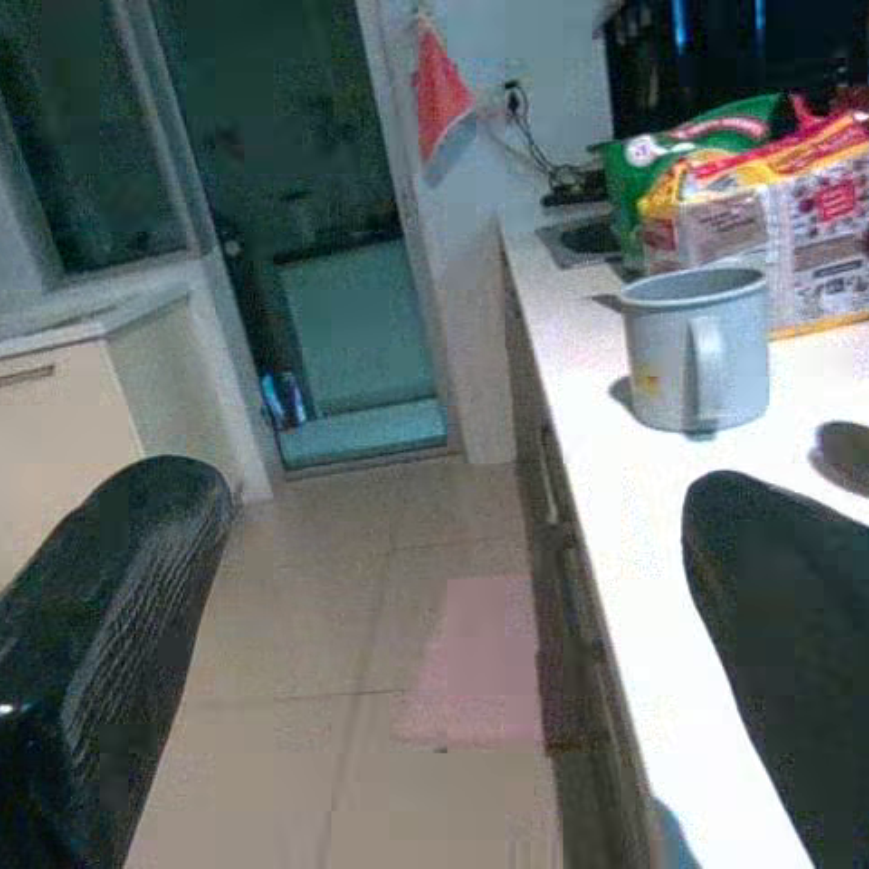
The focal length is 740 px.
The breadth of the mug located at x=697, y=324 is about 7 cm.
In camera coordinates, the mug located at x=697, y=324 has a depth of 39 cm.
